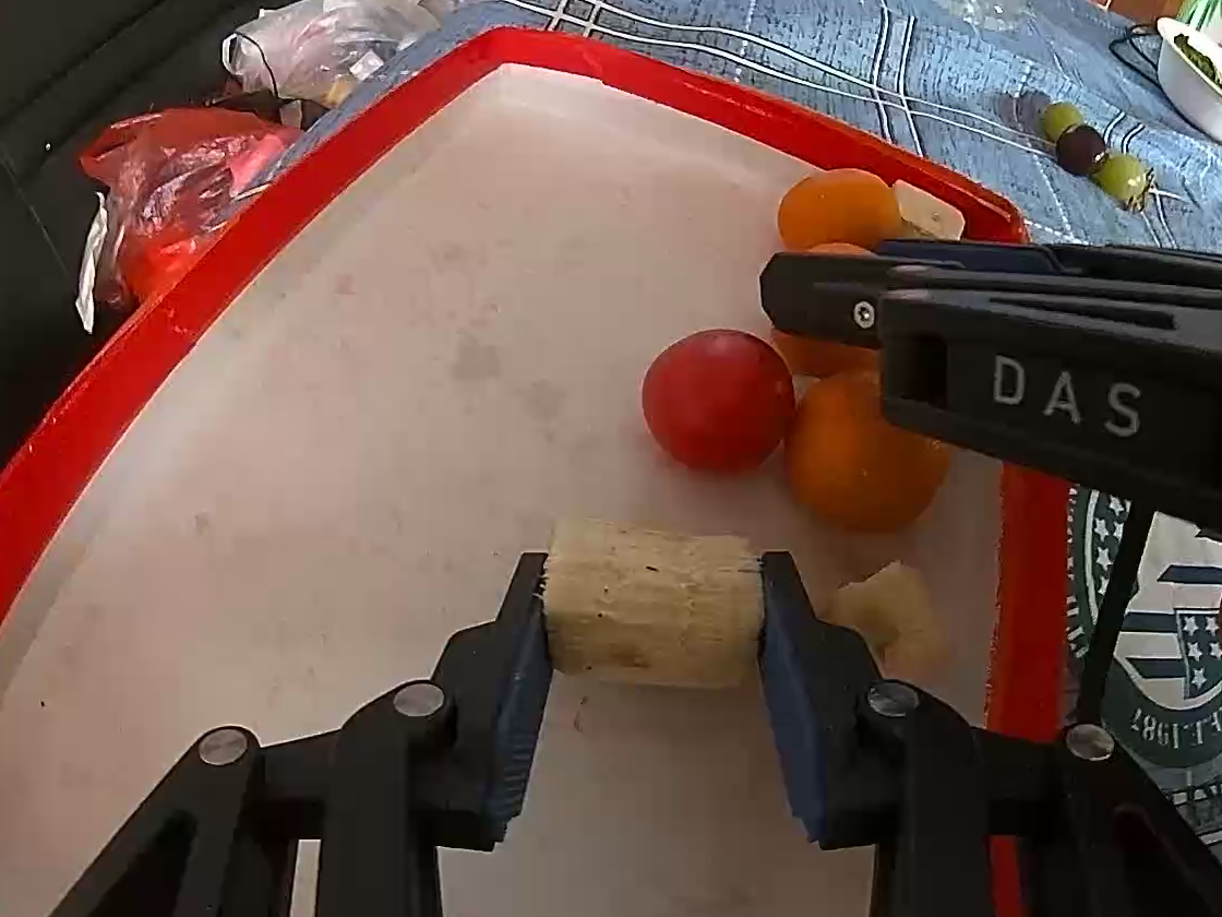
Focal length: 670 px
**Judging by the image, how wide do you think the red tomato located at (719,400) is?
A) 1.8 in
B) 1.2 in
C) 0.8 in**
B

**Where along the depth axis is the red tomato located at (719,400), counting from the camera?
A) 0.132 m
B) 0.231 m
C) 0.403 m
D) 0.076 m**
A

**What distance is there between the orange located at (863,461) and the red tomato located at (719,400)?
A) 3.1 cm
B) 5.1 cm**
A

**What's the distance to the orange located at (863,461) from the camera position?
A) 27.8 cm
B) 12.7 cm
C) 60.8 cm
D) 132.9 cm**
B

